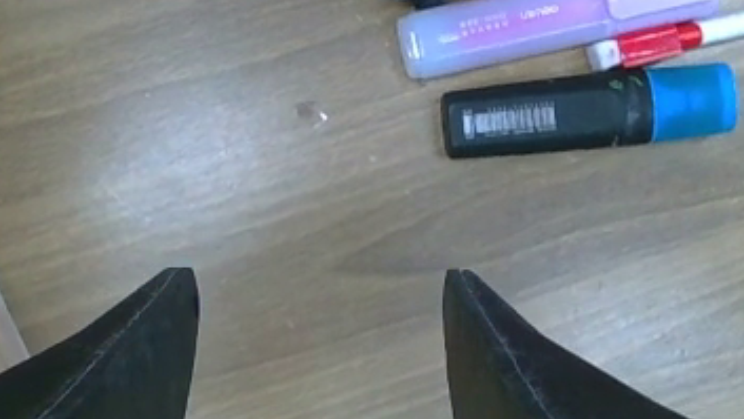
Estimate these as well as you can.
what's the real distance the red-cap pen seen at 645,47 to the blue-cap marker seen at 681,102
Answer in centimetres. ~2.3 centimetres.
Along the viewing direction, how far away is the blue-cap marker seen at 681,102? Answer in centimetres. ~29.3 centimetres.
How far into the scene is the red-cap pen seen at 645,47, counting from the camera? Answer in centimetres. ~29.5 centimetres.
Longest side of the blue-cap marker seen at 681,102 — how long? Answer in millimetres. ~107 millimetres.
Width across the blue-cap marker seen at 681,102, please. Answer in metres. ~0.025 metres.
